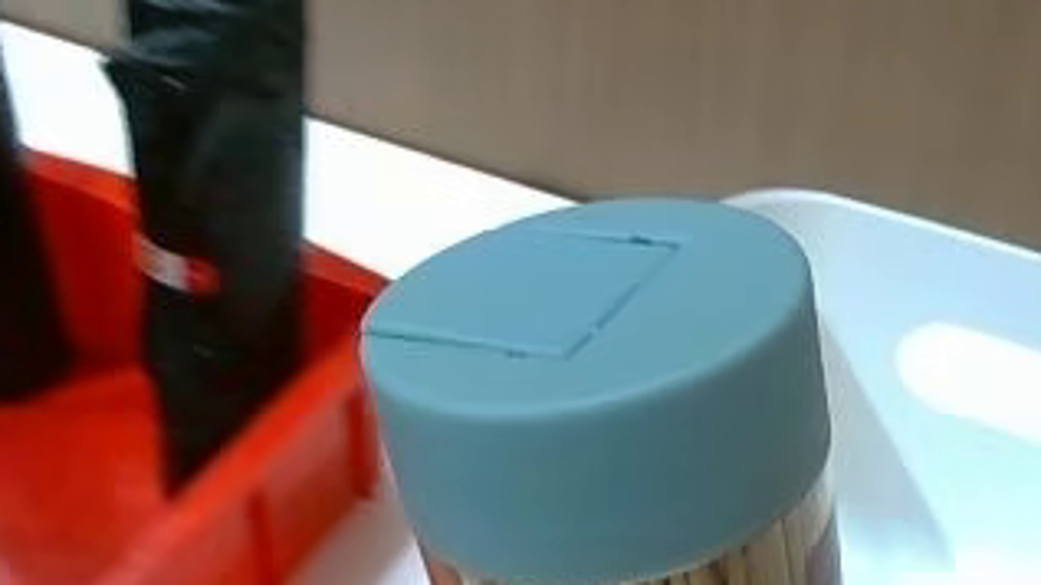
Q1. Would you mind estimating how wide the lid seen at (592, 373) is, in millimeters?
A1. 42 mm

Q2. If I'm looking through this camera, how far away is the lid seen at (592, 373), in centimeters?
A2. 11.7 cm

